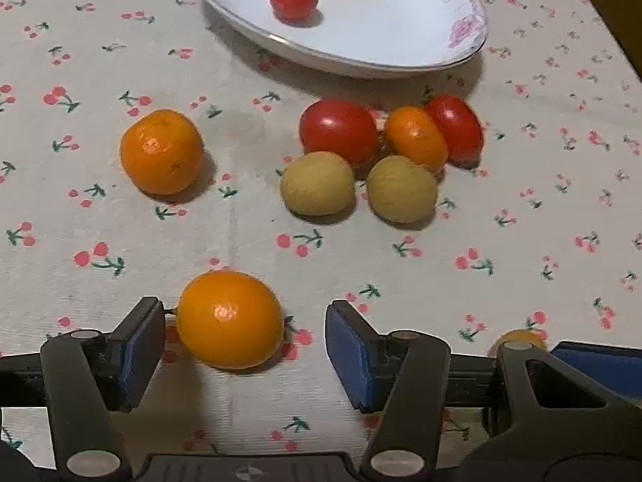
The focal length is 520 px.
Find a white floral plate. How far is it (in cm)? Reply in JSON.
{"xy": [420, 21], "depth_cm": 31.4}
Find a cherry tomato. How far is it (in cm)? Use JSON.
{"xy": [339, 127], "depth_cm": 22.0}
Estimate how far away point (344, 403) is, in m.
0.173
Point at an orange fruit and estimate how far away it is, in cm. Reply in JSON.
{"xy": [164, 145], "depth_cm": 19.9}
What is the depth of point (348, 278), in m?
0.205
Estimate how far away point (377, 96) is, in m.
0.270
